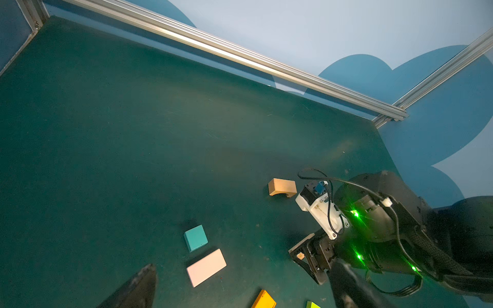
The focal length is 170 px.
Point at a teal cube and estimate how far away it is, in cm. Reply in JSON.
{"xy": [196, 239], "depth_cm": 28.3}
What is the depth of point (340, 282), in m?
0.082
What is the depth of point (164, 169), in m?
0.338
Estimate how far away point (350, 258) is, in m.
0.255
